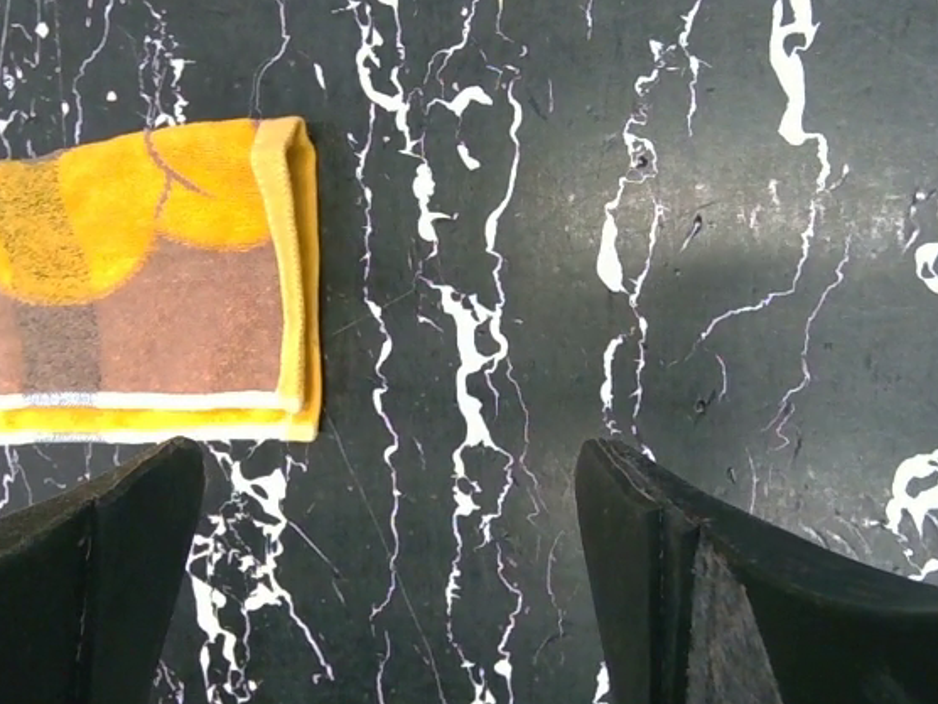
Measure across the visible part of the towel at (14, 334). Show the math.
True size ≈ 13.4 cm
Opposite edges: (8, 160), (19, 442)
Size in pixels = sqrt((19 - 8)^2 + (442 - 160)^2) = 282 px
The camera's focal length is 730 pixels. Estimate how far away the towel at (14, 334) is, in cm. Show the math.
Depth = focal length * true size / size in pixels = 730 * 13.4 / 282 = 34.7 cm
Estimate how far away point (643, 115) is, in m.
0.248
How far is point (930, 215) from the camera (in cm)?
22.4
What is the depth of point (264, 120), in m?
0.277
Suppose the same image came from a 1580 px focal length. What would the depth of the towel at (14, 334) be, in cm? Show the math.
Depth = focal length * true size / size in pixels = 1580 * 13.4 / 282 = 75.1 cm
